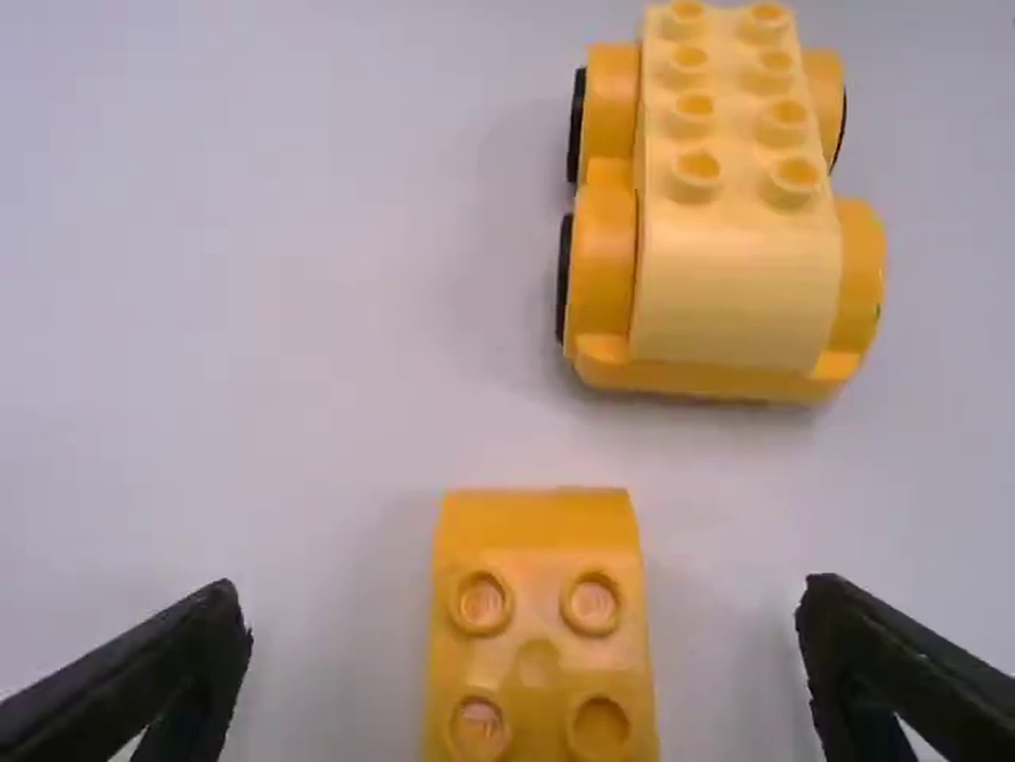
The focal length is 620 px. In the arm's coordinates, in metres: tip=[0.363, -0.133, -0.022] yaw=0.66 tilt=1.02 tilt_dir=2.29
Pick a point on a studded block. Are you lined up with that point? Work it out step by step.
Studded block: at (540, 637)
Where the gripper would land if lowered straight down: (524, 611)
Offset right in the image ≈ 0.003 m
Offset up in the image ≈ -0.005 m
Image right, in the arm's axes = (cos(yaw), sin(yaw)) = (cos(0.66), sin(0.66)) = (0.790, 0.613)
Image up, in the arm's axes = (-sin(yaw), cos(yaw)) = (-0.613, 0.790)
Move = offset right · image right + offset up · image up = 0.003 · (0.790, 0.613) + (-0.005) · (-0.613, 0.790) = (0.005, -0.002) m
New position = tip + move = (0.363, -0.133) + (0.005, -0.002) = (0.368, -0.135) m
Length of the move = √(0.005² + (-0.002)²) = 0.005 m
Lined up (within 0.02 m)? 0.005 < 0.02, so yes
